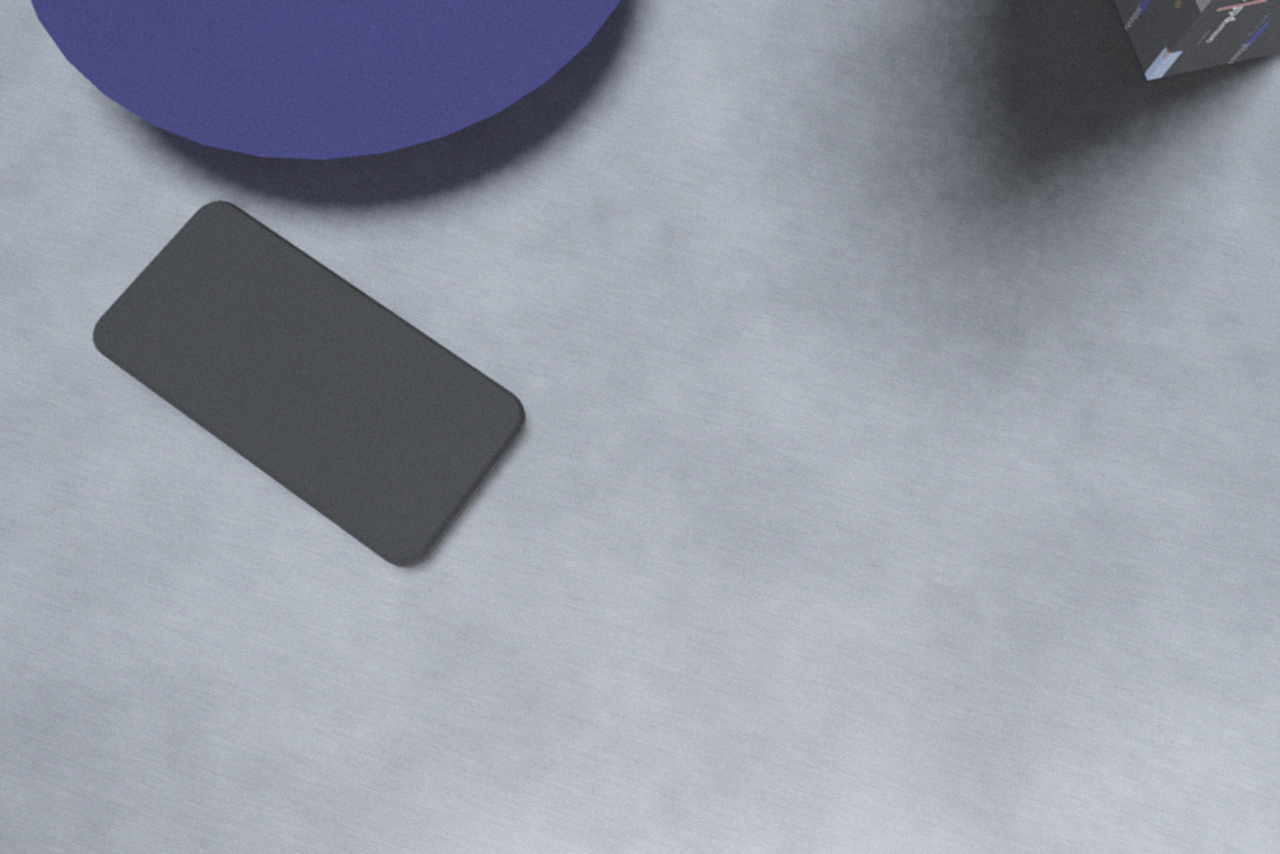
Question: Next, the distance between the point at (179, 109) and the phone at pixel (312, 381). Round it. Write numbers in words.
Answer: Five inches.

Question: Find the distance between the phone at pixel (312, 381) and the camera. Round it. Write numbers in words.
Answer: Fifteen inches.

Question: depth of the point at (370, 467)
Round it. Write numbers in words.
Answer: Fourteen inches.

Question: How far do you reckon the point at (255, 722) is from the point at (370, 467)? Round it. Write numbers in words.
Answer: Four inches.

